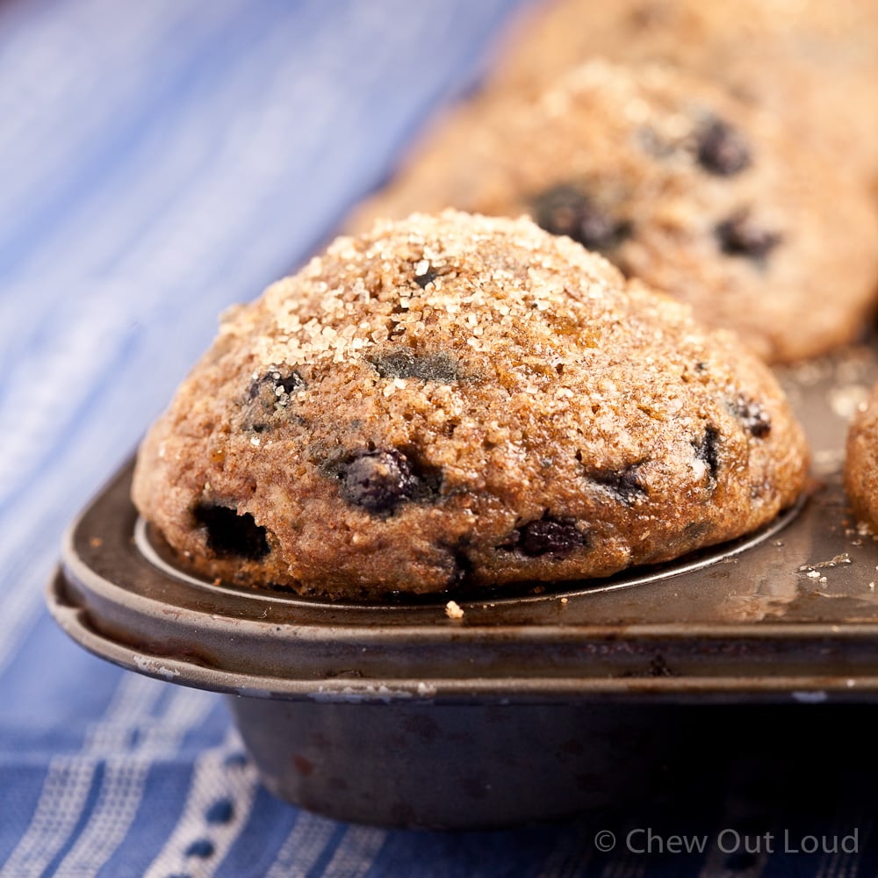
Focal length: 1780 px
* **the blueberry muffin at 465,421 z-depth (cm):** 18
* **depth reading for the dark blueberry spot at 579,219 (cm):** 25
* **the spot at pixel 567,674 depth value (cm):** 17
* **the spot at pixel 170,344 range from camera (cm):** 32
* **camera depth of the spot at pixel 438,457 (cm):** 18
